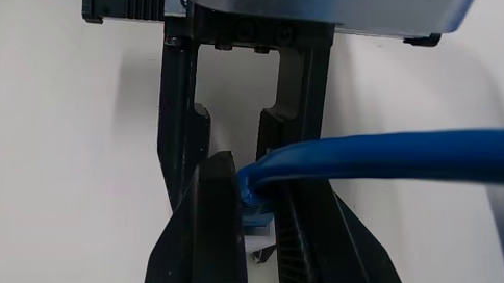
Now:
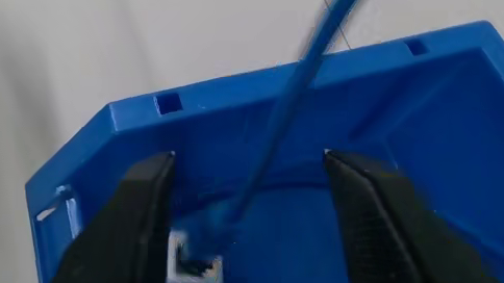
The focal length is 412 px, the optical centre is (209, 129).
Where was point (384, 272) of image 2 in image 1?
on the gripper
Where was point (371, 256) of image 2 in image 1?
on the gripper
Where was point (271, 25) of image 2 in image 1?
out of view
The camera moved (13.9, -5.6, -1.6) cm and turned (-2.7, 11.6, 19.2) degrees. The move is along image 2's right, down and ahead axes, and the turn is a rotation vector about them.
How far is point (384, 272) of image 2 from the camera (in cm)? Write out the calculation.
In image 1: it moves with the camera, so can't triangulate
Depth ≈ 6.9 cm
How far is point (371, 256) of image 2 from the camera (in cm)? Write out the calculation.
In image 1: it moves with the camera, so can't triangulate
Depth ≈ 7.5 cm
